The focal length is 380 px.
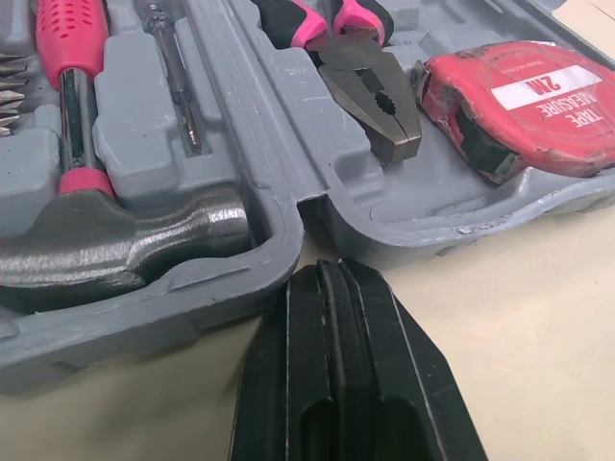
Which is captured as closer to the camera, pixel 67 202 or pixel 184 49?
pixel 67 202

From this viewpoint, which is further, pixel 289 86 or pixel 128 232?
pixel 289 86

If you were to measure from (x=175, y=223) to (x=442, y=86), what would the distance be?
9.1 cm

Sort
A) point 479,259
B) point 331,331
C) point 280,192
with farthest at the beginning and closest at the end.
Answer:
point 479,259 > point 280,192 > point 331,331

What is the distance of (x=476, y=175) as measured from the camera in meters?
0.12

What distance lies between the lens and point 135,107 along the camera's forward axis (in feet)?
0.35

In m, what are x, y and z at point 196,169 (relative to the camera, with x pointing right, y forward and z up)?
(-0.030, 0.101, 0.017)

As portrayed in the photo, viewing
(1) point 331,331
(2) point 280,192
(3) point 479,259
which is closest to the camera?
(1) point 331,331

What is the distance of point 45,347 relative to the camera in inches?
2.56

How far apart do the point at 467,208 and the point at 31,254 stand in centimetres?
10.5

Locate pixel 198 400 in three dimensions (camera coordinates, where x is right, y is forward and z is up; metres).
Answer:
(-0.025, 0.086, -0.038)

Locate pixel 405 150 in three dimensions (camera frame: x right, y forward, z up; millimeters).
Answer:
(29, 114, 24)

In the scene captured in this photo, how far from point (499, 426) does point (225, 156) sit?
0.315ft

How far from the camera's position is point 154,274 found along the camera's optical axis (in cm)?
8.1

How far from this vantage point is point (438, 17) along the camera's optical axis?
0.17 m

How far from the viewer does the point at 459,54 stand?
0.12 metres

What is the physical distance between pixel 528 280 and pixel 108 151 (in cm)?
11.8

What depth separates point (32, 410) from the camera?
0.08 m

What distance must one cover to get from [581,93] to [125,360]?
0.14 m

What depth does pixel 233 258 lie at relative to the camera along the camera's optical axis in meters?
0.07

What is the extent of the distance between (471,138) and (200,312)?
0.09m

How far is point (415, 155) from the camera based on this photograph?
117mm

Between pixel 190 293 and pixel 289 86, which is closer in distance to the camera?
pixel 190 293
